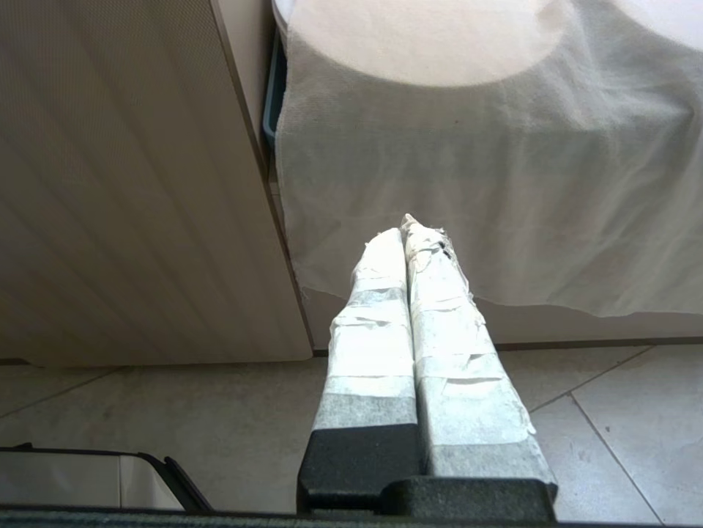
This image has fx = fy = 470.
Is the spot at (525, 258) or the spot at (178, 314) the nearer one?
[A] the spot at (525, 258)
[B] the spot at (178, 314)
A
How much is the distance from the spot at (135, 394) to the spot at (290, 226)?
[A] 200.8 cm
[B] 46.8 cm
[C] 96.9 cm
B
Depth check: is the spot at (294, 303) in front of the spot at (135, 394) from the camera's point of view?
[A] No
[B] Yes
B
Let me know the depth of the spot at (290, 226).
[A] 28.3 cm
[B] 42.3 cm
B
